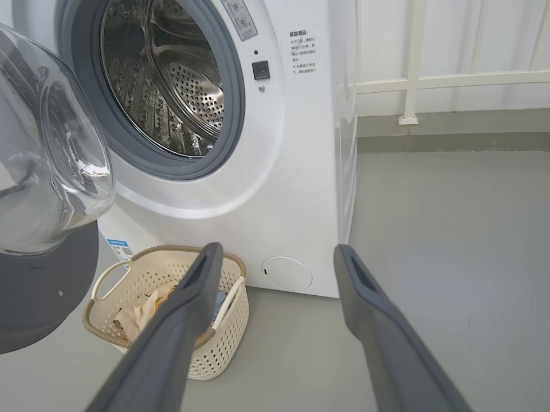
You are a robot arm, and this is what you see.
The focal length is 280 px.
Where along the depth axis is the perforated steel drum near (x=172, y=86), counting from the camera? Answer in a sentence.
In camera coordinates, the perforated steel drum near (x=172, y=86) has a depth of 26.7 inches.
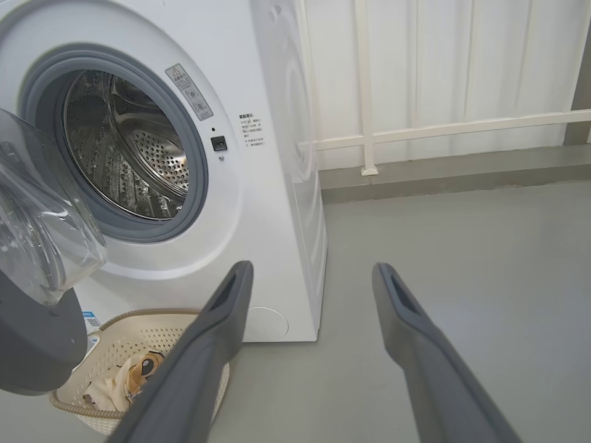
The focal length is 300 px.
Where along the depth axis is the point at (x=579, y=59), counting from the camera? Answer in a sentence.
In camera coordinates, the point at (x=579, y=59) has a depth of 39.5 inches.
